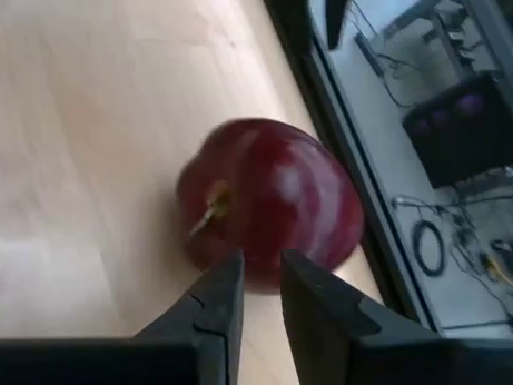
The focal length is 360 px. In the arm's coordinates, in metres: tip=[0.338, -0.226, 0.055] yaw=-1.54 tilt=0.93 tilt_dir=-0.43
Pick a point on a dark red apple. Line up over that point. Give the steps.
Dark red apple: pixel (267, 196)
Where the gripper would land: (180, 296)
Offset right in the picture: about 0.006 m
Offset up in the picture: about 0.026 m
Picture right, in the arm's axes = (cos(yaw), sin(yaw)) = (cos(-1.54), sin(-1.54)) = (0.031, -1.000)
Picture up, in the arm's axes = (-sin(yaw), cos(yaw)) = (1.000, 0.031)
Move = offset right * picture right + offset up * picture up = 0.006 * (0.031, -1.000) + 0.026 * (1.000, 0.031) = (0.026, -0.005) m
Goal = tip + move = (0.338, -0.226) + (0.026, -0.005) = (0.364, -0.231) m
Length of the move = sqrt(0.026^2 + (-0.005)^2) = 0.026 m
Lined up before moving (within 0.02 m)? 0.026 >= 0.02, so no
